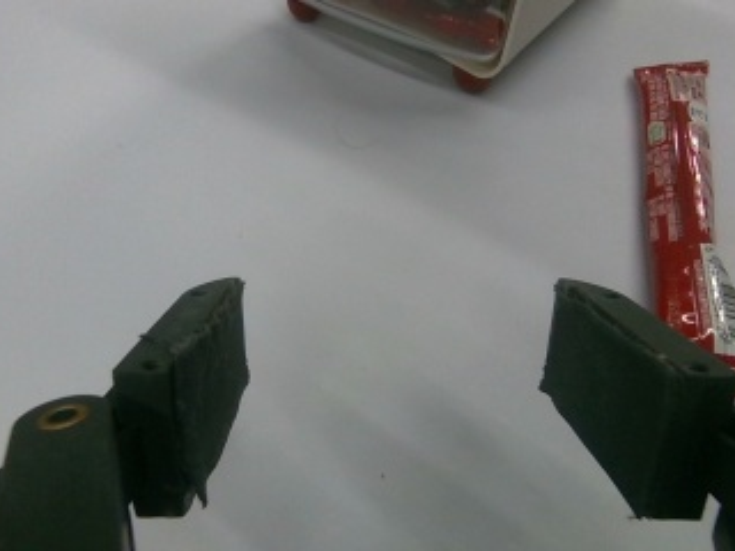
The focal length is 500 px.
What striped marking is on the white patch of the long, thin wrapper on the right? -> A barcode
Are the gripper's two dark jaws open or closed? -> Open
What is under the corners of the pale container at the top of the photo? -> Small rounded red feet are under its corners.
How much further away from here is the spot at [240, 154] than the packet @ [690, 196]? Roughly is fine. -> 3 centimetres
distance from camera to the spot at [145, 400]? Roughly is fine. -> 6 centimetres
